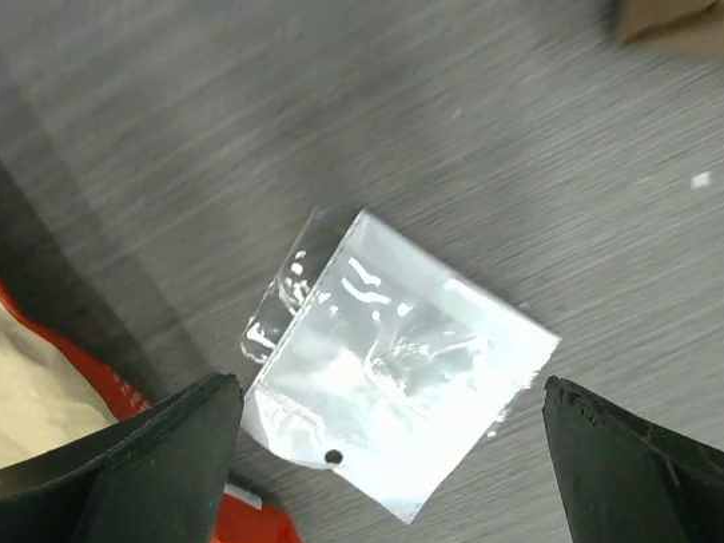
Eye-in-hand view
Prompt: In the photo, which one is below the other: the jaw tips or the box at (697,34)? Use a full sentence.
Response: The jaw tips appear below the box at (697,34) in the photo.

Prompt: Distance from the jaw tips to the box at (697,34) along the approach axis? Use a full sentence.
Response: To be level with the box, the gripper must still advance 9.4 cm.

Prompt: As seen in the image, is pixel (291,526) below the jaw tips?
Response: Yes.

